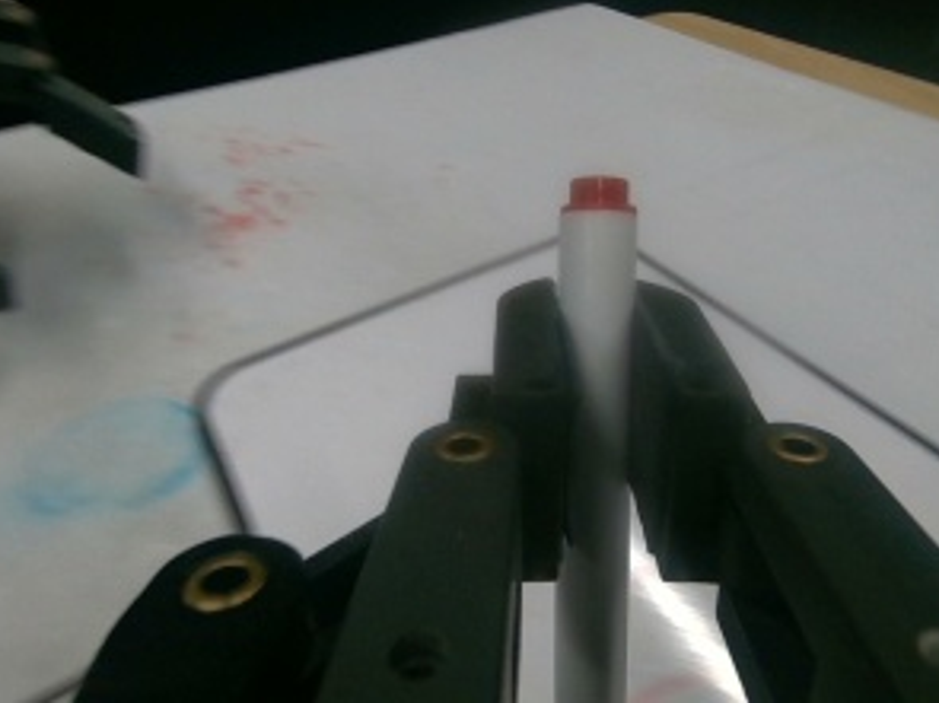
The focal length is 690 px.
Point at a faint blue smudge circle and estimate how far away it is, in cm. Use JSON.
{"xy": [119, 456], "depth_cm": 19.8}
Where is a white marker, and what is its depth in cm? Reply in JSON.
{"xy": [596, 227], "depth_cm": 9.0}
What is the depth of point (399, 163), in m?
0.338
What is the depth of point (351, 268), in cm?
26.8
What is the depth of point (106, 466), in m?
0.195
